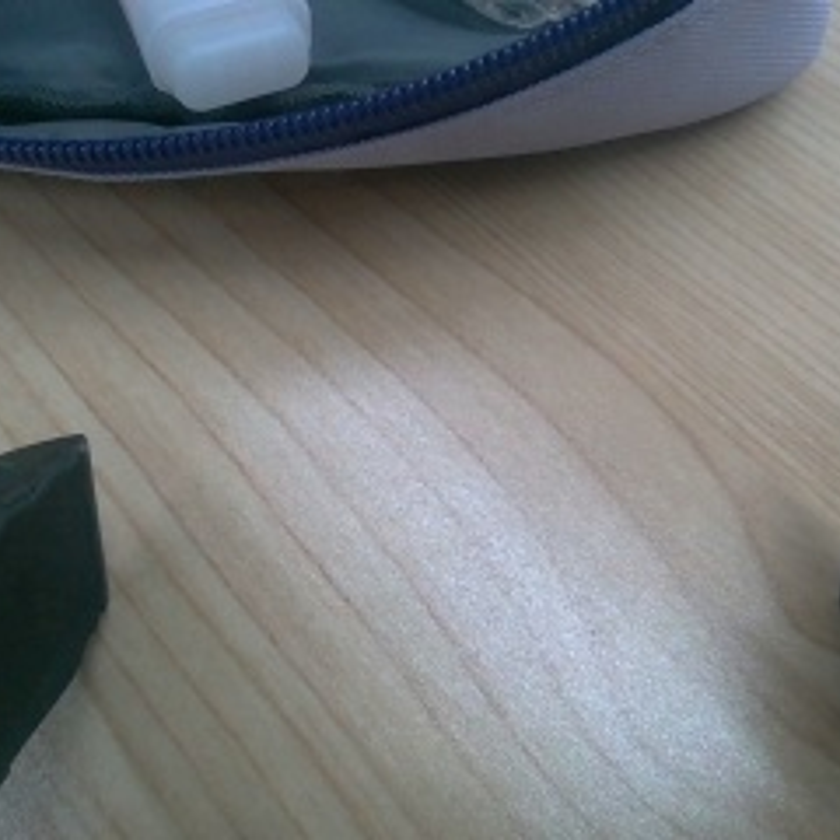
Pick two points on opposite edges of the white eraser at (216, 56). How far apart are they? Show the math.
True span ≈ 2.4 cm
Edge pixels: (145, 56), (309, 56)
Apparent span = 309 - 145 = 164 px
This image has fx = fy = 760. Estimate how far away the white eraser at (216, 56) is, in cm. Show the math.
Distance from the camera = focal length * true span / apparent span = 760 * 2.4 / 164 = 11.1 cm
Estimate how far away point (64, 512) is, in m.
0.07
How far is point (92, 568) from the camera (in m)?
0.09
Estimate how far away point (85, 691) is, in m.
0.09
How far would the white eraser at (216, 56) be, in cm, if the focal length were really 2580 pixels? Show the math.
Distance from the camera = focal length * true span / apparent span = 2580 * 2.4 / 164 = 37.8 cm
